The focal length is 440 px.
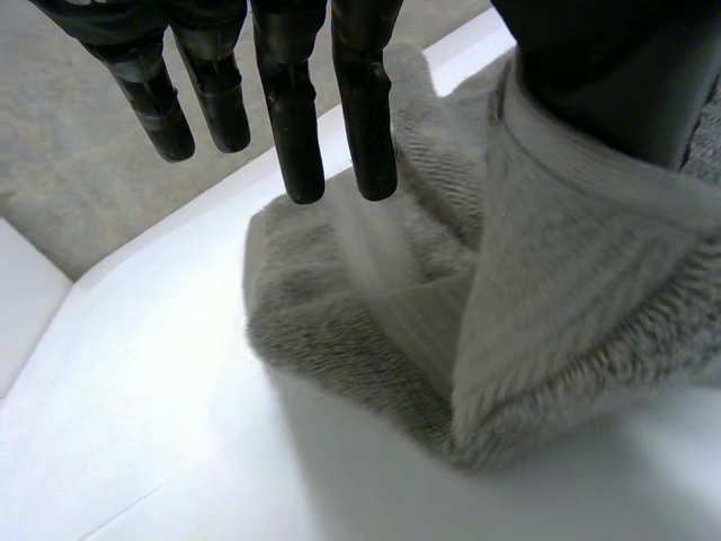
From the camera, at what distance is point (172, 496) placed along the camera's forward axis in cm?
21.4

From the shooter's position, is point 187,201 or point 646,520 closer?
point 646,520

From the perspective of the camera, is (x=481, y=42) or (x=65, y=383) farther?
(x=481, y=42)

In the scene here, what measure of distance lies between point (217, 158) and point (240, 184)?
10.5cm

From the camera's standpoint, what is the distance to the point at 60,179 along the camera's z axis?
0.60m

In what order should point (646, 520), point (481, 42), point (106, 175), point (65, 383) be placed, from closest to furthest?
1. point (646, 520)
2. point (65, 383)
3. point (481, 42)
4. point (106, 175)

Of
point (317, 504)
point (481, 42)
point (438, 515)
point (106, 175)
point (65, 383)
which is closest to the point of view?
point (438, 515)

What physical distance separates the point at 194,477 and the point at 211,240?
0.825ft

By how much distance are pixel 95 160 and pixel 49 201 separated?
0.283 ft

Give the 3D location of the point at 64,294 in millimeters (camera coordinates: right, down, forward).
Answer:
(-404, 28, 597)

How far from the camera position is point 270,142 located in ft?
2.17

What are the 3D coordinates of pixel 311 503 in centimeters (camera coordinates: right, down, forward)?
(-2.0, 9.3, 17.9)

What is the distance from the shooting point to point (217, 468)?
0.21m

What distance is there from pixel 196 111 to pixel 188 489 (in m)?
0.55

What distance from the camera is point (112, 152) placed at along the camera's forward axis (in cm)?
60.8

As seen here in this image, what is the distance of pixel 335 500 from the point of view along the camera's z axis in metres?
0.18

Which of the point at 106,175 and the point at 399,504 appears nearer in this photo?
the point at 399,504

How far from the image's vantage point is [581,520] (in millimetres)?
137

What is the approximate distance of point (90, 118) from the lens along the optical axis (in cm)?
58.5

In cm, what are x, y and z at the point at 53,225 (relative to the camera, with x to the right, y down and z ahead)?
(-43.7, -6.8, 62.1)

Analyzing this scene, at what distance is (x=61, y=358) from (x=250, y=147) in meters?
0.39

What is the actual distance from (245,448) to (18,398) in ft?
0.99

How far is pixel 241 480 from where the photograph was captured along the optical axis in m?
0.20
